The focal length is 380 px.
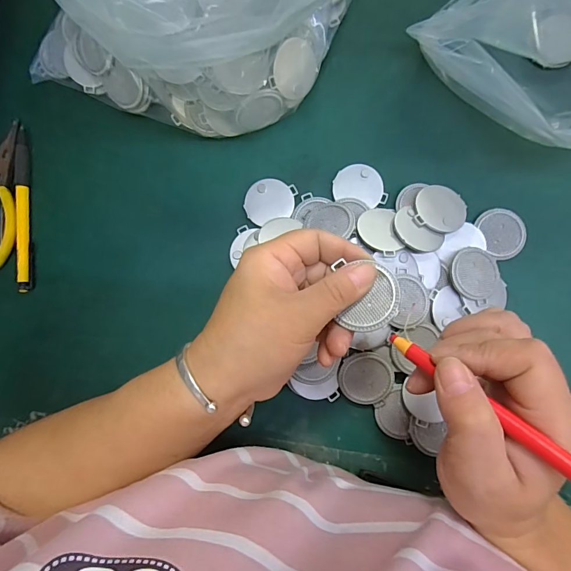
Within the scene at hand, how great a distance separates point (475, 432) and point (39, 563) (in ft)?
0.574

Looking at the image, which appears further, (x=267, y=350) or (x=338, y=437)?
(x=338, y=437)

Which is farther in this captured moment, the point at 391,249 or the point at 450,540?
the point at 391,249

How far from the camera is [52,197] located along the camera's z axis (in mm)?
330

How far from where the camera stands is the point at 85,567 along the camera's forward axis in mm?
147

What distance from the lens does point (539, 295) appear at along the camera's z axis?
0.303 meters

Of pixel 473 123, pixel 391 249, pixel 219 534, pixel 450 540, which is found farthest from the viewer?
pixel 473 123

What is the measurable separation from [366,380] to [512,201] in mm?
187

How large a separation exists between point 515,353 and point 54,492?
24.5 centimetres

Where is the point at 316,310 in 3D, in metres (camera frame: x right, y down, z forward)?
(0.016, 0.013, 0.196)

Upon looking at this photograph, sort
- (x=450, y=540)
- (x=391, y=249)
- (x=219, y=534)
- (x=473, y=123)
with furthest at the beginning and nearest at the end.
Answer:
(x=473, y=123), (x=391, y=249), (x=450, y=540), (x=219, y=534)

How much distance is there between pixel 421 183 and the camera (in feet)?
1.026

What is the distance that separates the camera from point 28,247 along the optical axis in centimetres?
32.4

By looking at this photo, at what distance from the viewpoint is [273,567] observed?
16.6 centimetres

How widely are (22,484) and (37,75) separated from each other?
1.079 feet

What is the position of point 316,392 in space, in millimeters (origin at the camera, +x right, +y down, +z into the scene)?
(23, 82, 293)

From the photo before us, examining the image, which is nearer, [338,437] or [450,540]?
[450,540]

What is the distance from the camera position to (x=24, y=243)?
12.71 inches

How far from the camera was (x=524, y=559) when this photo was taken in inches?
7.68

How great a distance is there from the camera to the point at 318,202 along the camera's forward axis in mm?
312

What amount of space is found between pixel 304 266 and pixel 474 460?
0.126 m

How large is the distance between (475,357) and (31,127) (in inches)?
15.29

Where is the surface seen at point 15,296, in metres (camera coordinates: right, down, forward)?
(-0.225, 0.009, 0.320)
